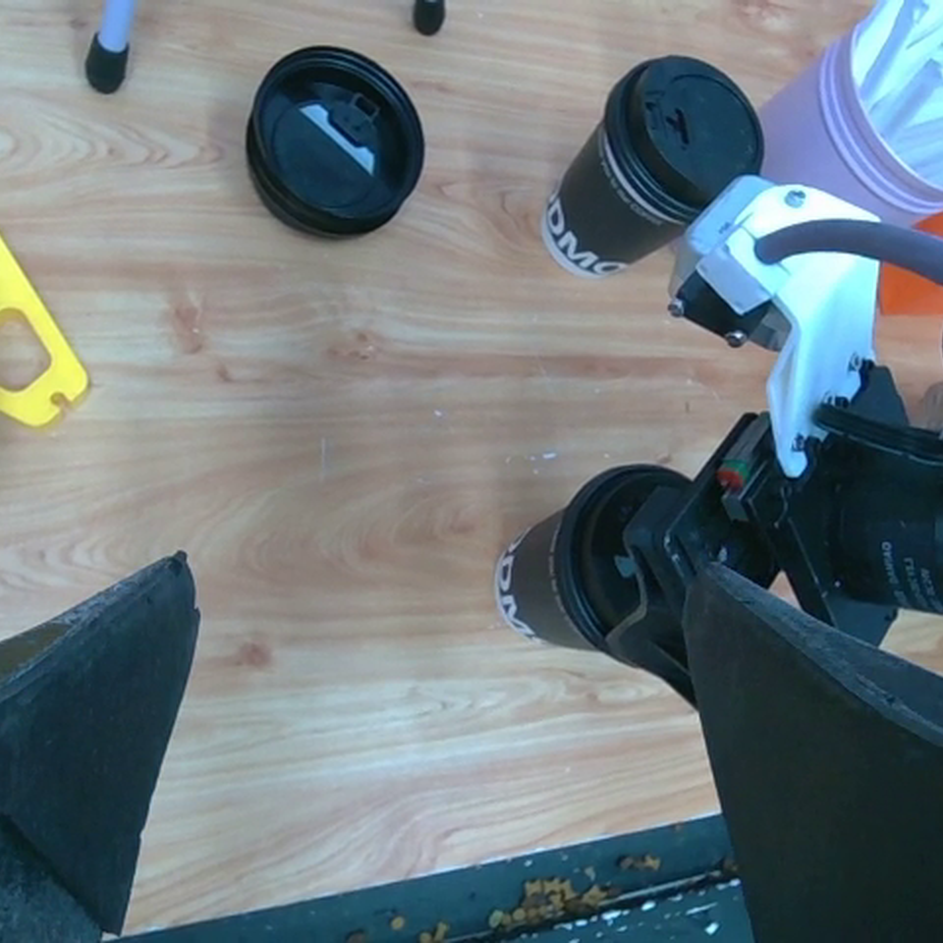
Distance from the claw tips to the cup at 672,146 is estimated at 33.7 cm.
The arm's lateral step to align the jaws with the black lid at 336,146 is 5.8 cm left.
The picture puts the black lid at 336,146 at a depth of 44.8 cm.
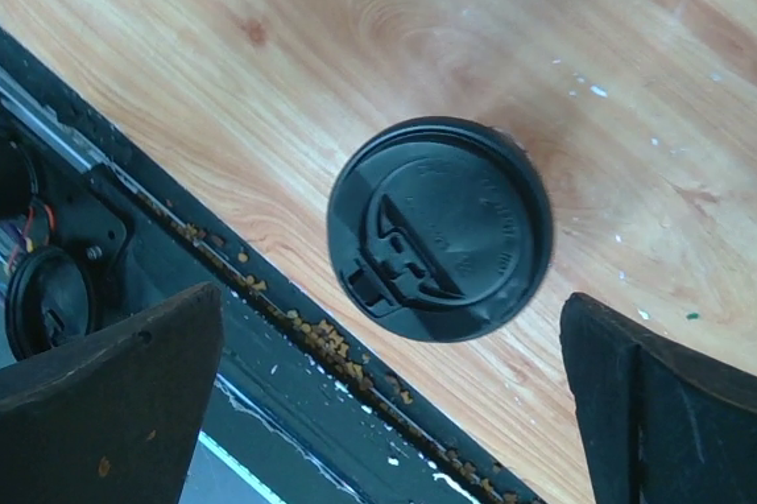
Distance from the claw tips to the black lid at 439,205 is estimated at 6.6 cm.
